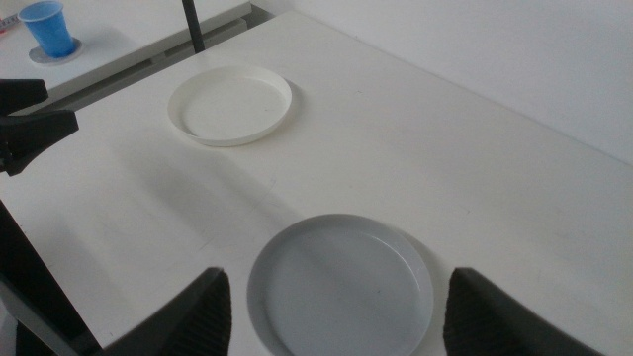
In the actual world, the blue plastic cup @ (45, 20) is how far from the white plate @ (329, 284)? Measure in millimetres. 641
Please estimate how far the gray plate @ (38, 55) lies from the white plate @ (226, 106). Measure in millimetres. 385
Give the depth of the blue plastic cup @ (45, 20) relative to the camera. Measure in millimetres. 729
